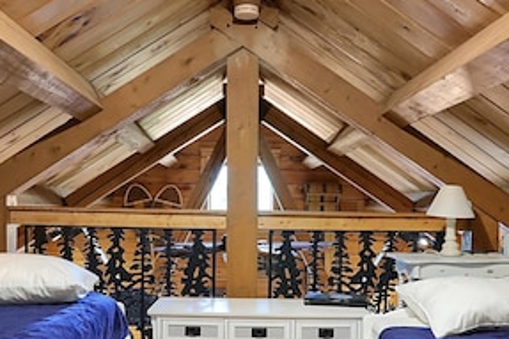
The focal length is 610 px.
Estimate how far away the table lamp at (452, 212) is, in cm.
319.1
